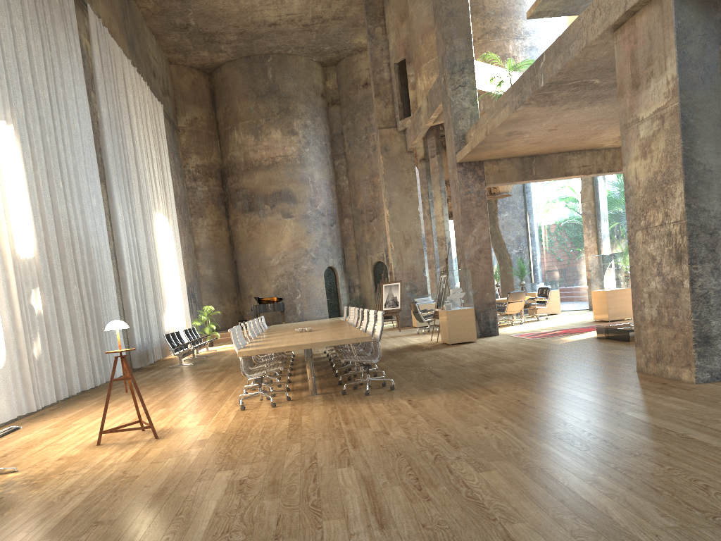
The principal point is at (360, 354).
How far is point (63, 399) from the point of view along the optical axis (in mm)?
10742

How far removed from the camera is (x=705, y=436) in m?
4.39

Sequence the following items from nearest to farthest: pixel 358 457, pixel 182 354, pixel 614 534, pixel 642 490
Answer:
pixel 614 534 < pixel 642 490 < pixel 358 457 < pixel 182 354

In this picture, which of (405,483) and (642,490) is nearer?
(642,490)

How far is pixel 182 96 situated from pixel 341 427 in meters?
24.1

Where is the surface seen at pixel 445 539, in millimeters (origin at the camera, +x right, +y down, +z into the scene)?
(428, 934, 3124)

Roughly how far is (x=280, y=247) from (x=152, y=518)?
2329 cm

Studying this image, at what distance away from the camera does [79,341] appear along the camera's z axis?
11.2 meters

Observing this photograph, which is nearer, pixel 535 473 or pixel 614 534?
pixel 614 534

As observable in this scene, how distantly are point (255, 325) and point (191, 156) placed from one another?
57.2 feet

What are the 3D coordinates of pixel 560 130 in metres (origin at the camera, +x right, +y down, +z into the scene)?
(3.72, -4.15, 11.48)

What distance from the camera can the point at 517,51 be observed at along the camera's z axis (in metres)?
16.1

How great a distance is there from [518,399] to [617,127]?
781cm

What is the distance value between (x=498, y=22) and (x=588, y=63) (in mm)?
9438

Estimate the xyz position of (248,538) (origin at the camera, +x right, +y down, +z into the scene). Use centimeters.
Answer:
(-62, 102, 343)

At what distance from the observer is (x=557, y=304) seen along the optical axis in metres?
18.5

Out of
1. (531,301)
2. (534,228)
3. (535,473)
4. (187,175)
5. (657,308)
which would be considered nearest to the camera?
(535,473)

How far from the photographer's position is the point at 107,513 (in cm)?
417

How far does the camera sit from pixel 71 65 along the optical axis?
41.7 feet

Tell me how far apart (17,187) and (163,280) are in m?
9.28

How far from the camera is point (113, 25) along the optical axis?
17.3 meters

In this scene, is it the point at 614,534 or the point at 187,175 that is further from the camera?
the point at 187,175

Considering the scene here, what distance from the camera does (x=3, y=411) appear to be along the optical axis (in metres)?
8.32
